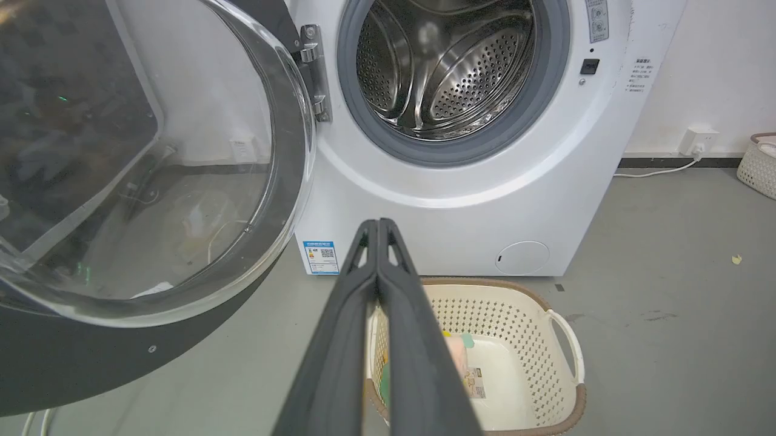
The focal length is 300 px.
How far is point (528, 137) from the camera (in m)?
0.50
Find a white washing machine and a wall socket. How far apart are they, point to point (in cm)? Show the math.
White washing machine: pixel (413, 138), depth ≈ 53.4 cm
Wall socket: pixel (699, 140), depth ≈ 96.0 cm
Gap in the image plane ≈ 104.0 cm
Depth gap = 96.0 − 53.4 = 42.6 cm
Total distance = √(gap in the image plane² + depth gap²) = √(104.0² + 42.6²) = 112.4 cm
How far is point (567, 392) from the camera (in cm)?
39.8
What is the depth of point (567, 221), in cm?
57.5
